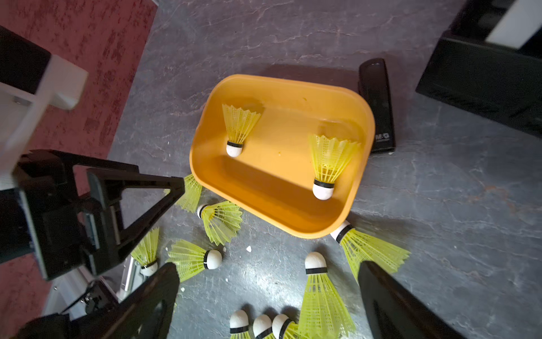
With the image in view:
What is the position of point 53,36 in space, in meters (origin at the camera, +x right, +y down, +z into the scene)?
(-0.500, -0.282, 0.443)

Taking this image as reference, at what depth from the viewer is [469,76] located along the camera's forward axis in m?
0.18

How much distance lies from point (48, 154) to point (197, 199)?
0.671ft

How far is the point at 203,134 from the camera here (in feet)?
1.01

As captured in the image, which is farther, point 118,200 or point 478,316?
point 478,316

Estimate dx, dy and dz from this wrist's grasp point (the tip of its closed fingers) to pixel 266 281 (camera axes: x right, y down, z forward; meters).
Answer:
(-0.003, 0.109, 0.188)

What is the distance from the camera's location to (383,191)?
23.7 centimetres

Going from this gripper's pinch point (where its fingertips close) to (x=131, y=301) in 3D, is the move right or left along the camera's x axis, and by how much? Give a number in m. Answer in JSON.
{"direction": "left", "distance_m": 0.052}

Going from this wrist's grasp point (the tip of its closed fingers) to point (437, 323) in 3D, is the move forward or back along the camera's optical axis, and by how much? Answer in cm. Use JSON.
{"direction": "back", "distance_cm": 3.7}

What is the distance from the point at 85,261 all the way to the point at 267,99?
0.27 meters

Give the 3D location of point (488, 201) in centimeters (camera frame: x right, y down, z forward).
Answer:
(22.7, 3.4, 19.5)

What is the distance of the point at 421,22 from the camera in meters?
0.25

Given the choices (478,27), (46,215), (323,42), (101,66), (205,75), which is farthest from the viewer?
(101,66)

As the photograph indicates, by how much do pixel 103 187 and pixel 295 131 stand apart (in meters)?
0.24

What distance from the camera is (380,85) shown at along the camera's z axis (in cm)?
21.6

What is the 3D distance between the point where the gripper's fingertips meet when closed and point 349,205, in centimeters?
12.6

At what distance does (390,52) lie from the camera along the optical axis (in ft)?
0.85

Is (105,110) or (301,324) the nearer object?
(301,324)

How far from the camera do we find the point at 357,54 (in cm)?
27.8

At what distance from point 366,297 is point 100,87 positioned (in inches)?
28.99

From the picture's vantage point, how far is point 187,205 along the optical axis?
0.33 metres

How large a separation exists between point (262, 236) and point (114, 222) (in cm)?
20.3

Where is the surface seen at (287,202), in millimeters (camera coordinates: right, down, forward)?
(30, 51, 283)

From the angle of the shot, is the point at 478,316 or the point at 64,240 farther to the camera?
the point at 478,316

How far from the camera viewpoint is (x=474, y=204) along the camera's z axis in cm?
19.9

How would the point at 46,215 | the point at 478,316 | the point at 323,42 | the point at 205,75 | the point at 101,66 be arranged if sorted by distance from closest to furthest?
the point at 46,215
the point at 478,316
the point at 323,42
the point at 205,75
the point at 101,66

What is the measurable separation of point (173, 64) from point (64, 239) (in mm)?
459
